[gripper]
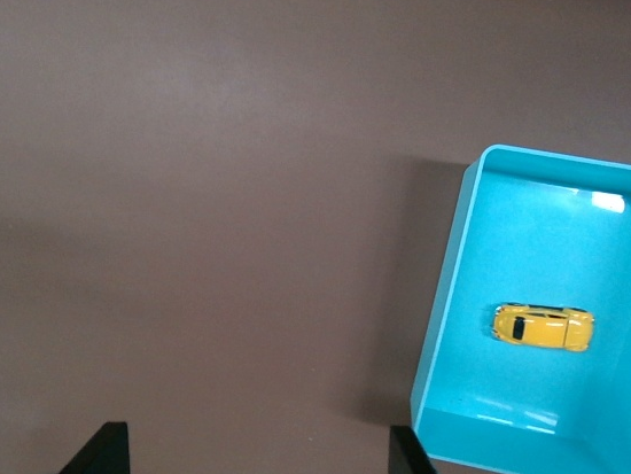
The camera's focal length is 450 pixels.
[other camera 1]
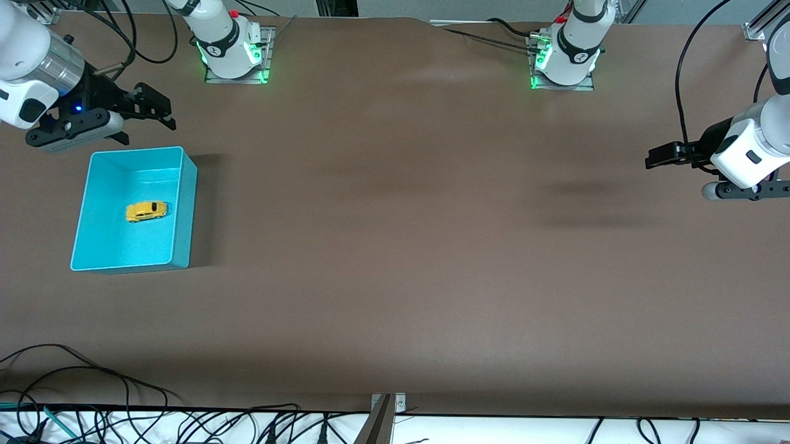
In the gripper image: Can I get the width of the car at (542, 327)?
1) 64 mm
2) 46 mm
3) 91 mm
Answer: 2) 46 mm
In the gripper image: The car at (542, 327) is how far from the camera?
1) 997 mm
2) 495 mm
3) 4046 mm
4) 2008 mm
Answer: 2) 495 mm
